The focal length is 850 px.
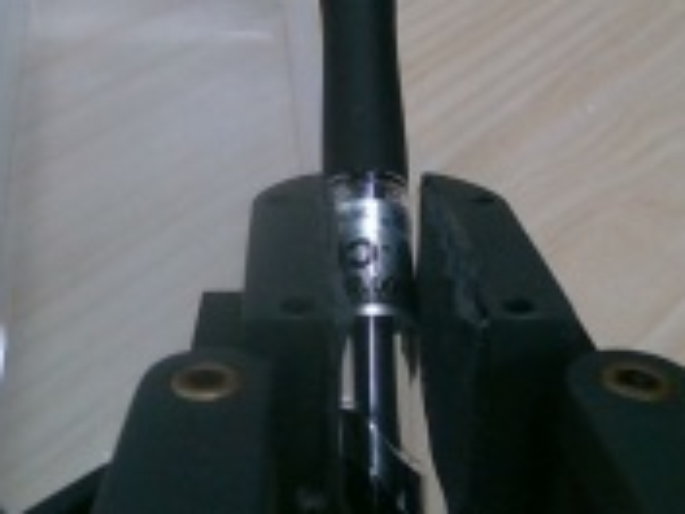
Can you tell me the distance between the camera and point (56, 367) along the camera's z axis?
166 millimetres

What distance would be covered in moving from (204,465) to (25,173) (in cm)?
14.1

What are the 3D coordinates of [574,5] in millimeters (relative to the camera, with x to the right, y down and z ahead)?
(67, -73, 245)

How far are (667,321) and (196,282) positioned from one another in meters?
0.11

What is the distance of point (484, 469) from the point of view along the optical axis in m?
0.08

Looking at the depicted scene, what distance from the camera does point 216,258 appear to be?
0.604 ft

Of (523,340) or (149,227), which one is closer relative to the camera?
(523,340)

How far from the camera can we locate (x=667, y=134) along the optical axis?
22.7 cm

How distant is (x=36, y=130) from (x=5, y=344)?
5.2 centimetres

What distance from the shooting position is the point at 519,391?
0.08 m

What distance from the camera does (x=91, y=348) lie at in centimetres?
17.0

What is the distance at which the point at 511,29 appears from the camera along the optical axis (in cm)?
23.6

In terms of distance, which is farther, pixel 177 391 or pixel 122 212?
pixel 122 212

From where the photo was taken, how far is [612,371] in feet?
0.24

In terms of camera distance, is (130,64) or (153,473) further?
(130,64)

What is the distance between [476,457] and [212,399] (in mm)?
26

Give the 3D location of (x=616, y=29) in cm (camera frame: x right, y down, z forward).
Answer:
(7.9, -6.6, 24.4)

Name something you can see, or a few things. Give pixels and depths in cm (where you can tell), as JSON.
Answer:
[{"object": "clear plastic case", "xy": [110, 177]}, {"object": "black pen", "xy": [363, 79], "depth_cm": 11.4}]
